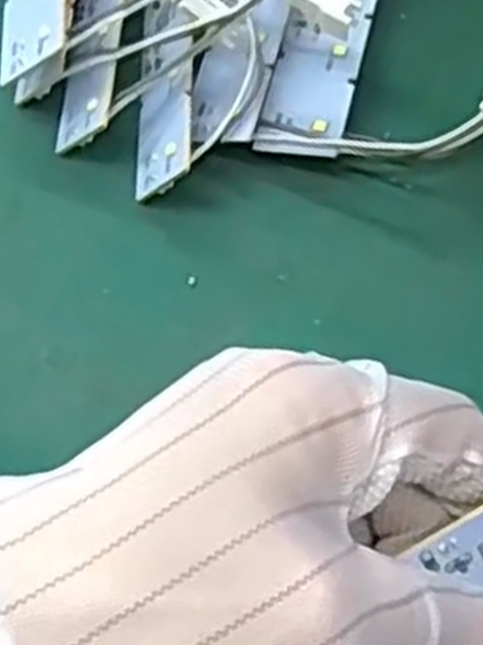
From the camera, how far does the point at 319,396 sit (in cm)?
19.9

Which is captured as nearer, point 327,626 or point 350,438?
point 327,626

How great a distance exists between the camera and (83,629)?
173mm

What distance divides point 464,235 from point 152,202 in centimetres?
8.6

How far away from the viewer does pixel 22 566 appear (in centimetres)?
17.8

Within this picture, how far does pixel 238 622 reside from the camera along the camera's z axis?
17.5 cm

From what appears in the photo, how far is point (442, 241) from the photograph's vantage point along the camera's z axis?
27.9 centimetres

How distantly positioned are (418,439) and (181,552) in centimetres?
5.6

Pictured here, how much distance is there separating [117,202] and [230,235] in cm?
3.3

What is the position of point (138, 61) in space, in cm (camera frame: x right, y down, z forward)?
(-2.8, -7.2, 28.3)

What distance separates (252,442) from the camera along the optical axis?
19.0cm

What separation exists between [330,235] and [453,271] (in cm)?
3.4

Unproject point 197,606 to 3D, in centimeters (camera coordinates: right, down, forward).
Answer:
(-0.7, 4.6, 17.5)

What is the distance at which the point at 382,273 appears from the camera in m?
0.28

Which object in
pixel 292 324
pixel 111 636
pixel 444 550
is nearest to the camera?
pixel 111 636

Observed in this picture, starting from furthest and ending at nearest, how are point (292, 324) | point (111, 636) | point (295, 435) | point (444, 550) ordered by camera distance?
point (292, 324) > point (444, 550) > point (295, 435) > point (111, 636)

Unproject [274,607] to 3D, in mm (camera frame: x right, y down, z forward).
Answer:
(6, 47, 176)

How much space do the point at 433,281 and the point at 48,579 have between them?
0.14 m

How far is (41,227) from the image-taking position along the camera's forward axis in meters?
0.29

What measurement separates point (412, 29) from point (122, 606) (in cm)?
19.7

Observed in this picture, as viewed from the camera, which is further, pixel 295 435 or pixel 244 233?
pixel 244 233

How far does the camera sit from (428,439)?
0.682 feet

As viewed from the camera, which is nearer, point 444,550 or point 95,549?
point 95,549
